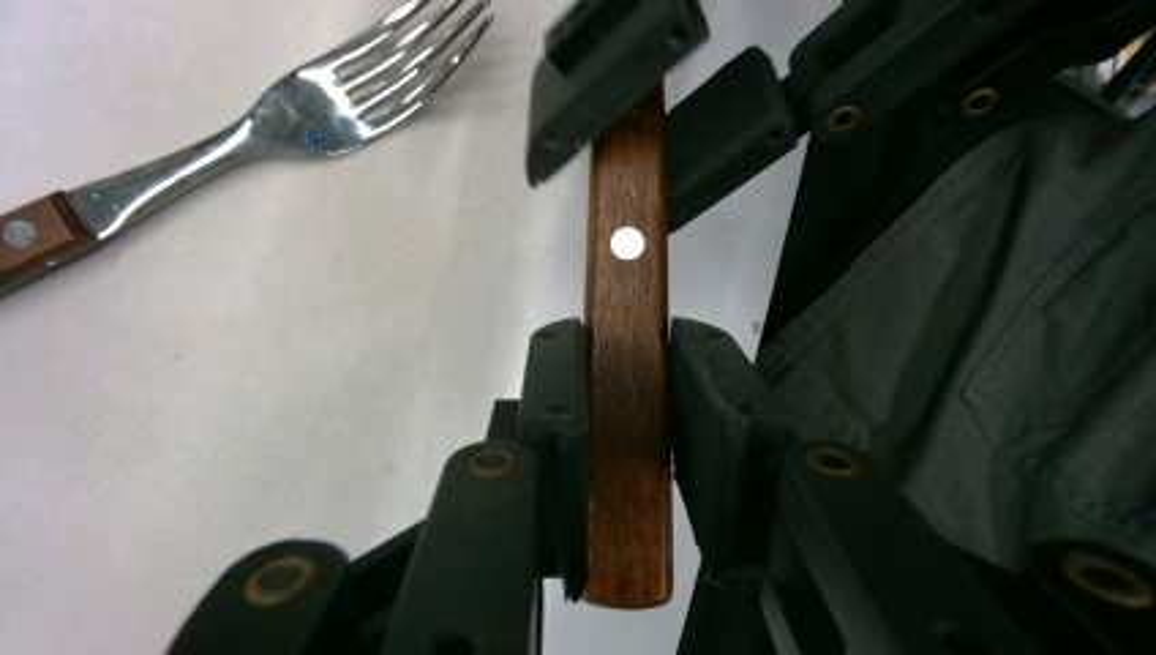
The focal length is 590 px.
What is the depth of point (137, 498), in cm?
13.8
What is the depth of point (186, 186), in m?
0.14
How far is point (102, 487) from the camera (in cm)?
13.6
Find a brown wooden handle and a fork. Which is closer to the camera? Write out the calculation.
Brown wooden handle: pixel (631, 552), depth ≈ 8.5 cm
Fork: pixel (358, 88), depth ≈ 15.1 cm
Depths: 8.5 < 15.1
Closer to the camera: brown wooden handle
